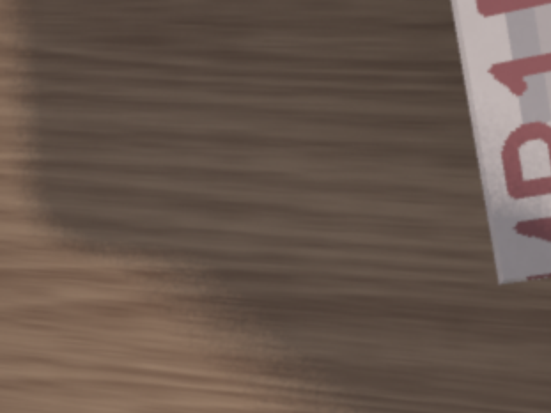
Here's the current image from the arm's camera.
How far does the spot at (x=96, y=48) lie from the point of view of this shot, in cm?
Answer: 24.1
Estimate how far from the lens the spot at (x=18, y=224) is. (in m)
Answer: 0.256
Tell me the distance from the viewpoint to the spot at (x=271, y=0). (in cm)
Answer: 22.5
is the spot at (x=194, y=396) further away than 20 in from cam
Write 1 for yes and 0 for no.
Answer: 0
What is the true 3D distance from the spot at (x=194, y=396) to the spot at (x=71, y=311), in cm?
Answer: 4.3
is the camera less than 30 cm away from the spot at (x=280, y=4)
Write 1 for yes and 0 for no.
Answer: 1
